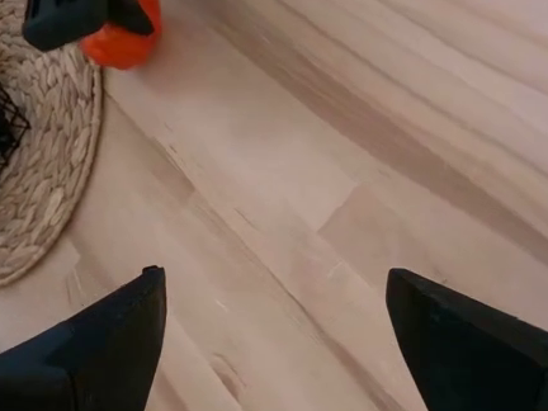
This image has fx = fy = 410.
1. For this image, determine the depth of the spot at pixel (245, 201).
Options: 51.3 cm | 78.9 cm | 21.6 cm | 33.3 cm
33.3 cm
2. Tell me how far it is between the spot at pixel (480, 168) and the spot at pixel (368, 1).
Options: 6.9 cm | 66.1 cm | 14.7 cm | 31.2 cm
14.7 cm
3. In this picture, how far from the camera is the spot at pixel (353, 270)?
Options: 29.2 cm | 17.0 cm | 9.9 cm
29.2 cm
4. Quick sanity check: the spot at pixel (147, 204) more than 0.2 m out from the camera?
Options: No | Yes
Yes
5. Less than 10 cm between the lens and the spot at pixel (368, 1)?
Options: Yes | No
No
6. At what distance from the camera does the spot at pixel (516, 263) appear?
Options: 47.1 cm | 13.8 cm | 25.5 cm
25.5 cm
